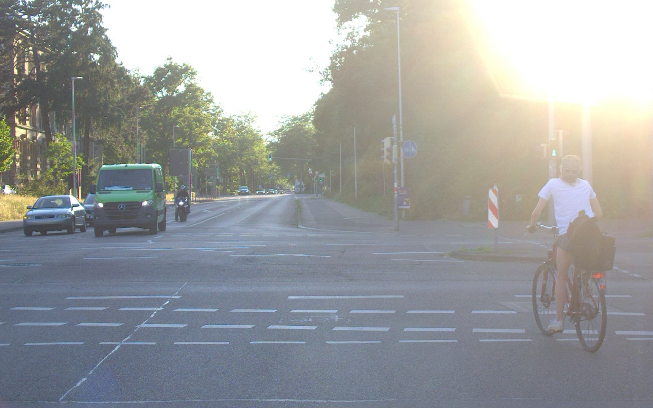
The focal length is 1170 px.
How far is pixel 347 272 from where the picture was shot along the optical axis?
65.0ft

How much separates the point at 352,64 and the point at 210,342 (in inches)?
1614

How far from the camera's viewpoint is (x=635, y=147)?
41493 mm

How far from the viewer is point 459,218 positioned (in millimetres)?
44622

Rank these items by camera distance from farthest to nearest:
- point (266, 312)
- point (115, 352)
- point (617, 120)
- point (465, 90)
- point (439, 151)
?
point (465, 90), point (439, 151), point (617, 120), point (266, 312), point (115, 352)

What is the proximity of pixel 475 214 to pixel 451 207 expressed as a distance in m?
1.57

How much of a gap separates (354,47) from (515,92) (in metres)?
8.93

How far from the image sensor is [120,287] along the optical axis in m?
17.4

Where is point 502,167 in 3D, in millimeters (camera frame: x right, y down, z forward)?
(6741, -1232, 44036)

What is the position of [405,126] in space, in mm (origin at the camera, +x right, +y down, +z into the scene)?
(3368, -2994, 48204)

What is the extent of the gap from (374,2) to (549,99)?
12.7 m

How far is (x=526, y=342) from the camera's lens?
1114 centimetres

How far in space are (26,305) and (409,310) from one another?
492cm

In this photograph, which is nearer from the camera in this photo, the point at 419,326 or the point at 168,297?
the point at 419,326

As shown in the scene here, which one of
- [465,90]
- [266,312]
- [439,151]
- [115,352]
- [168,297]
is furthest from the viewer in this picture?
[465,90]

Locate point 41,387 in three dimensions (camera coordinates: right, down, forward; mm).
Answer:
(-2108, 1391, 8688)

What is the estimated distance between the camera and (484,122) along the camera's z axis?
4546 centimetres

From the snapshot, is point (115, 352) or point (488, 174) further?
point (488, 174)

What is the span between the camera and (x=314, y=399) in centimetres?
829

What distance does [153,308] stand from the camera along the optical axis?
46.8 ft

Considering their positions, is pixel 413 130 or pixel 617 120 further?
pixel 413 130

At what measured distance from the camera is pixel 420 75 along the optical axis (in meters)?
51.2

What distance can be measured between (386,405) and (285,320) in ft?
16.9
